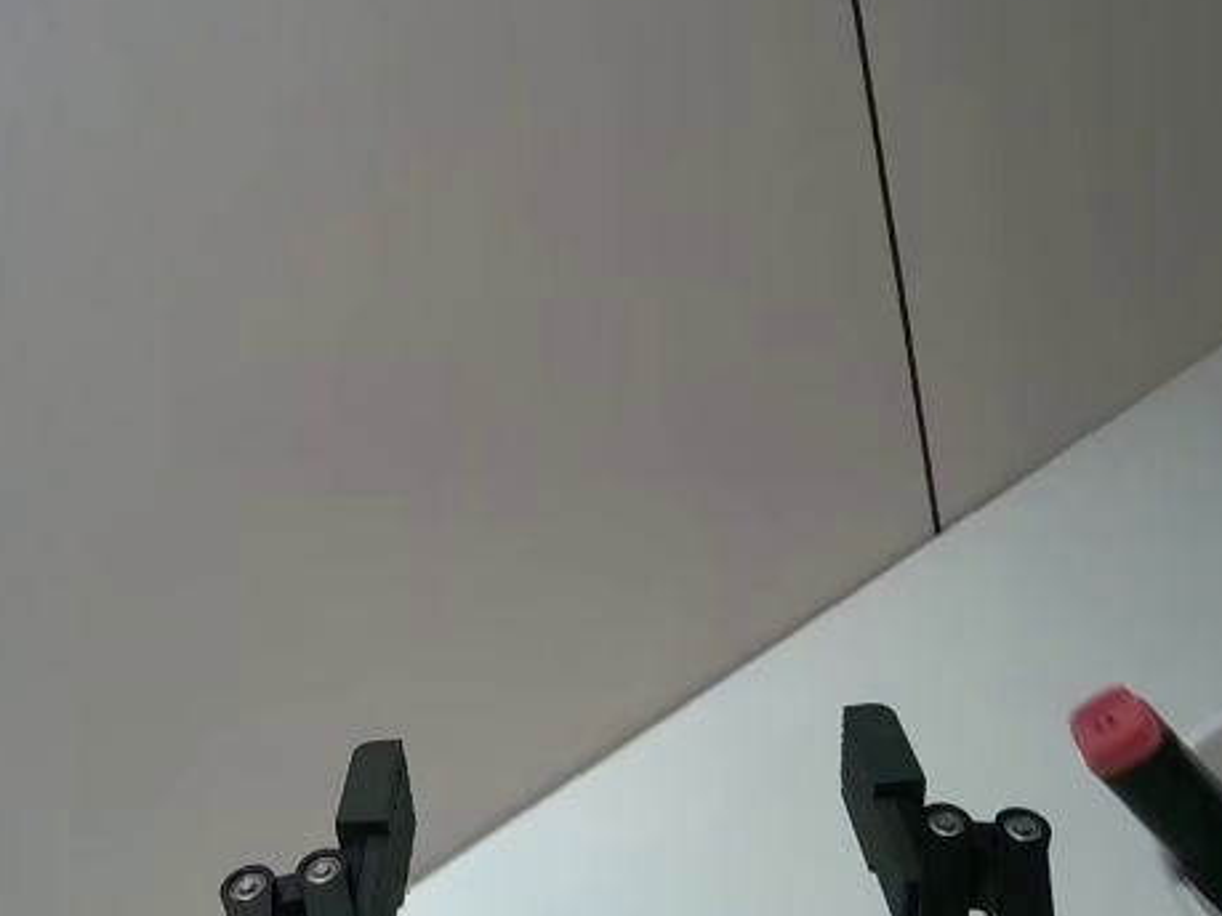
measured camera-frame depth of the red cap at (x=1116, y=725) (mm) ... 176
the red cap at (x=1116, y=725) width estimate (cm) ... 1.4
